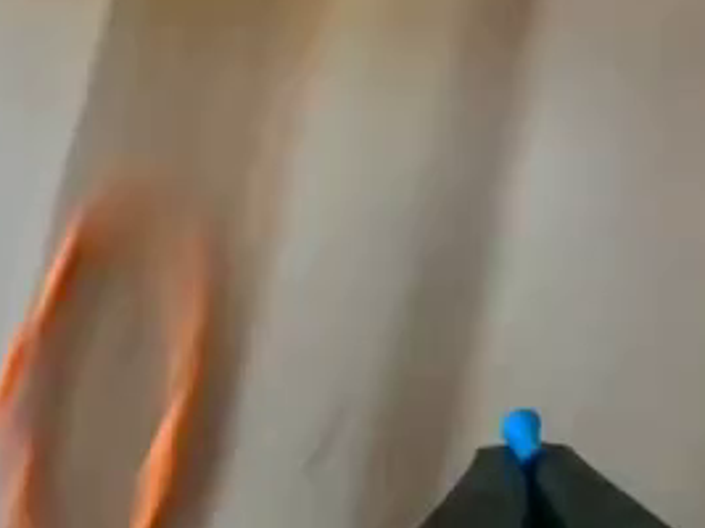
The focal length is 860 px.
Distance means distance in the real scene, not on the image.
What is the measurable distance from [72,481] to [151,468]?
0.60 inches

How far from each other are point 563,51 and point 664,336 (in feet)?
0.20

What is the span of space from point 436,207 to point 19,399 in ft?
0.29

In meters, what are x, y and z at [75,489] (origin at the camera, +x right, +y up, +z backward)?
(-0.052, -0.043, -0.165)

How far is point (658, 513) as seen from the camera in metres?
0.16

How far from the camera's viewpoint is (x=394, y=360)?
165 millimetres

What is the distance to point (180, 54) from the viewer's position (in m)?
0.18

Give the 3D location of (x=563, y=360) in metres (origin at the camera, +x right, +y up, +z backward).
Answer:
(0.041, -0.019, -0.163)

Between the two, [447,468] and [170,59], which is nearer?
[447,468]

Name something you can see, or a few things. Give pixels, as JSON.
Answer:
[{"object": "blue rubber band", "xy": [516, 426]}, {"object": "orange rubber band", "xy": [96, 407]}]

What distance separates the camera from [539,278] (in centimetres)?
16.6

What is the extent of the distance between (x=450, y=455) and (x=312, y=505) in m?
0.03

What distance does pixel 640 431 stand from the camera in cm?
15.9

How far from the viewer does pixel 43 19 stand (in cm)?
18.5

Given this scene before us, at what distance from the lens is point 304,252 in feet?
0.56

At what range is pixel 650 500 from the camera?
156 millimetres
